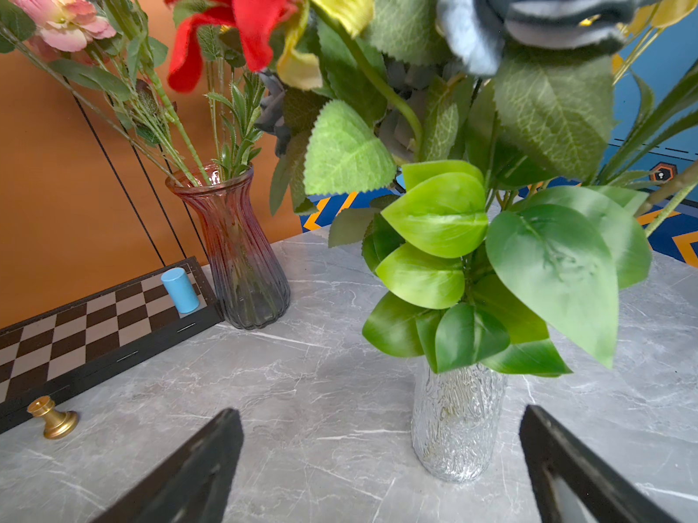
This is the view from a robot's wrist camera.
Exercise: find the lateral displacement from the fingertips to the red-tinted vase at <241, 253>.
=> left by 19.0cm
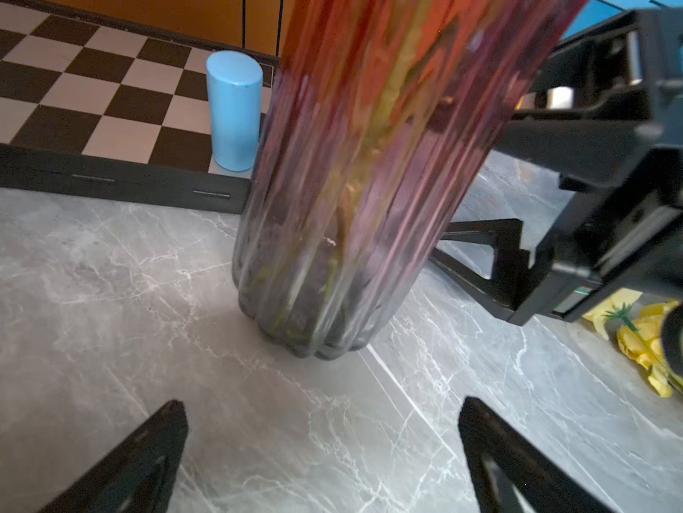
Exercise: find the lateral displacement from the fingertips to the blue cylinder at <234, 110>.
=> left by 5.0cm
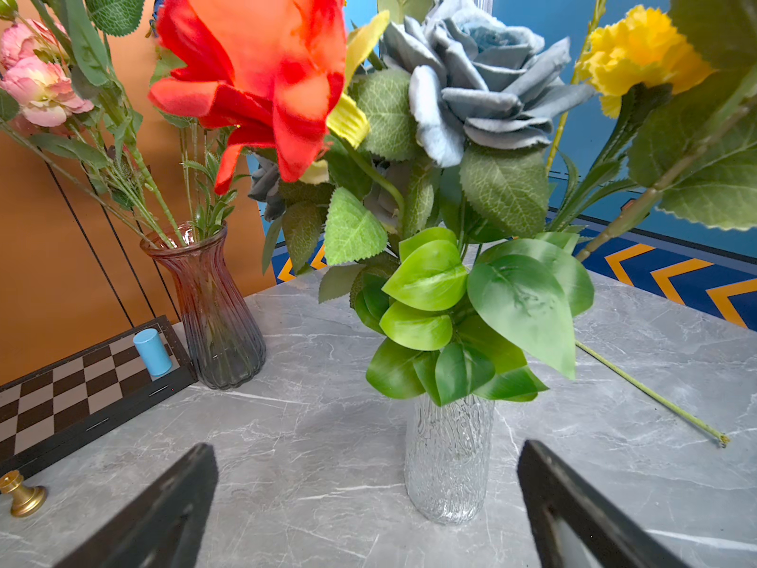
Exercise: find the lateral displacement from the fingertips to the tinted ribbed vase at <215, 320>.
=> left by 20.7cm
